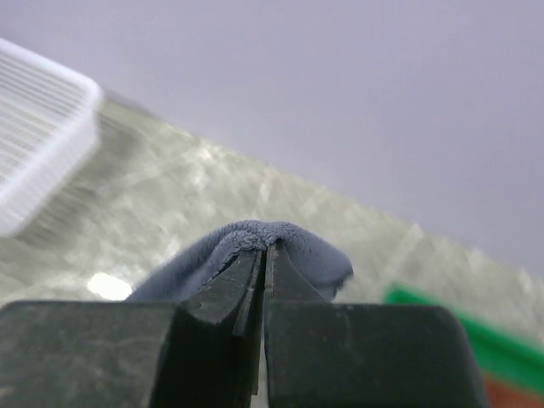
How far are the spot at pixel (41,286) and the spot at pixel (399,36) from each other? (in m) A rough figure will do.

The distance is about 0.51 metres.

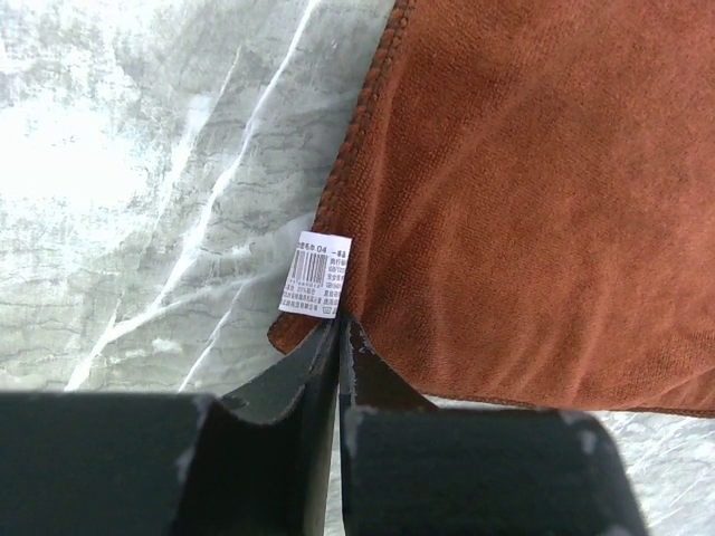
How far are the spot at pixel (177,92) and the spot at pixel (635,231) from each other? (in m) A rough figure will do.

The distance is about 0.17 metres.

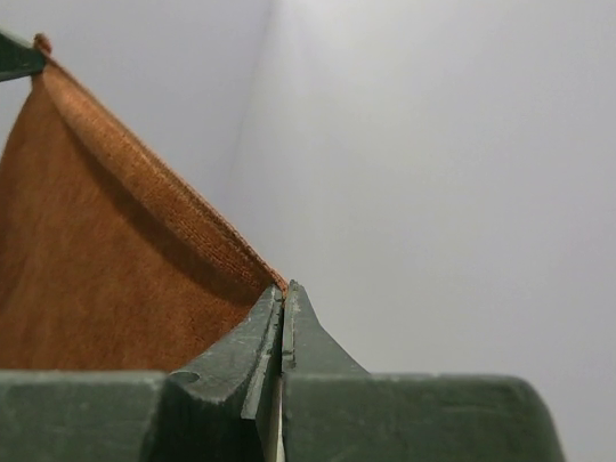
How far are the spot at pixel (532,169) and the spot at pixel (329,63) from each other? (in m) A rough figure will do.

The distance is about 0.42 metres.

